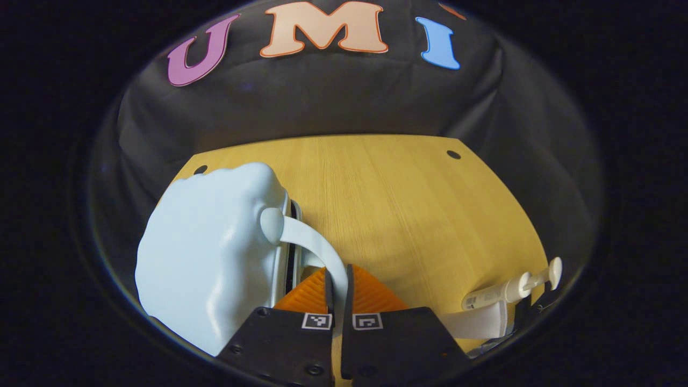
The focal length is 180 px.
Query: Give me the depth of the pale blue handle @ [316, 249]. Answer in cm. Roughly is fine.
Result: 13cm or so.
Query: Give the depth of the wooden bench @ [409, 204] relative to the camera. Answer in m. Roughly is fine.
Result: It's 0.34m away.
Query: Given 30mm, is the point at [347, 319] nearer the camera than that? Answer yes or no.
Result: No
